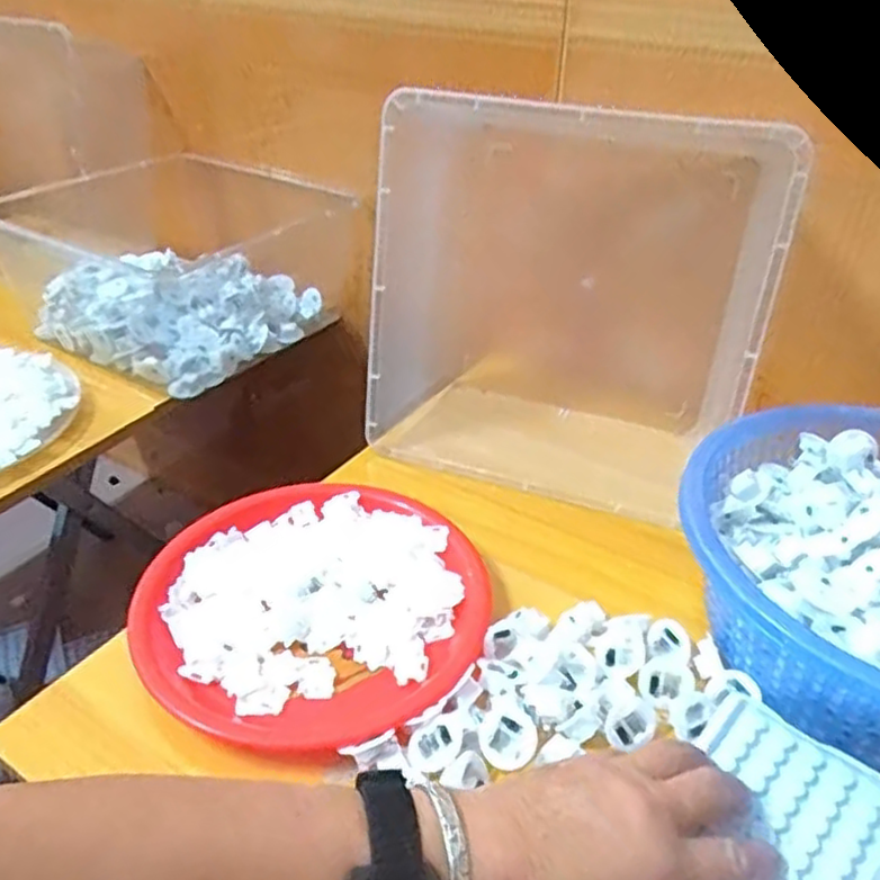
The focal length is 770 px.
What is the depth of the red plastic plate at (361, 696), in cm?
52.0
